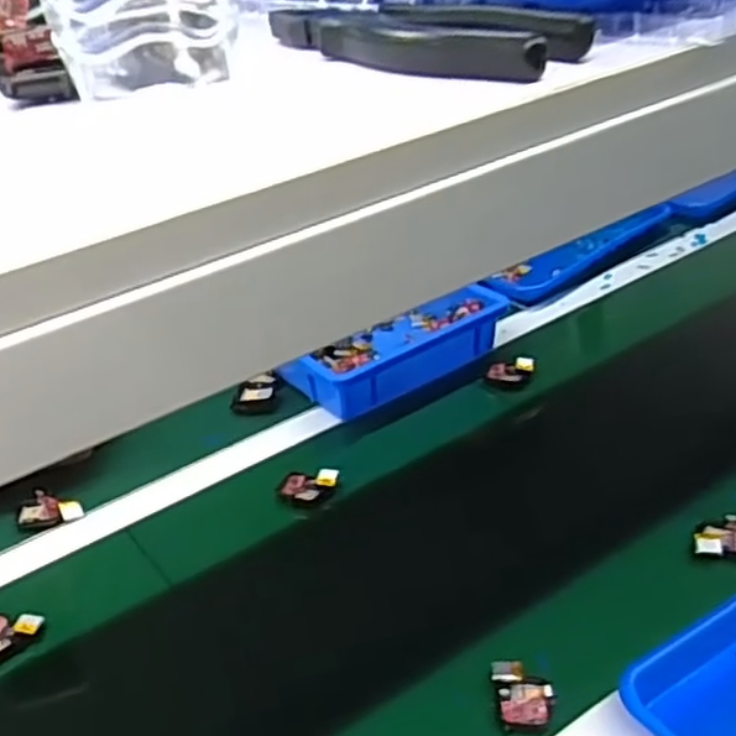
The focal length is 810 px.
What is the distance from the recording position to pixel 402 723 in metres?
0.545

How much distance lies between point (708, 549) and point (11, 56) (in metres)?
0.584

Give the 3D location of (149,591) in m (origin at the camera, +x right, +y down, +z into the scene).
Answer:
(-0.187, 0.192, 0.660)

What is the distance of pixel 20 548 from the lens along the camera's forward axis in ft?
2.277

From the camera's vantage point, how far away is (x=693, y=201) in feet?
4.074

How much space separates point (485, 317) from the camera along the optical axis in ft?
3.033

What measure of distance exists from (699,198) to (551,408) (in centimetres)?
40.9

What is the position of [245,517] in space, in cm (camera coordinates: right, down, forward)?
(-11.6, 14.3, 74.4)

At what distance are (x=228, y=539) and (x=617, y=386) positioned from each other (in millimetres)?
506

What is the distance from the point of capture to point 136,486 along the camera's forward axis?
784 mm

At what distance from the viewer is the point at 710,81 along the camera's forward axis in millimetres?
349

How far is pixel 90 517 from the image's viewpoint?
0.741 metres

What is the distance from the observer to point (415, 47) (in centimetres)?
34.4

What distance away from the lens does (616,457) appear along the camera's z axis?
980 mm

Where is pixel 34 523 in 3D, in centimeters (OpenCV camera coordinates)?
(-31.7, 14.9, 73.5)
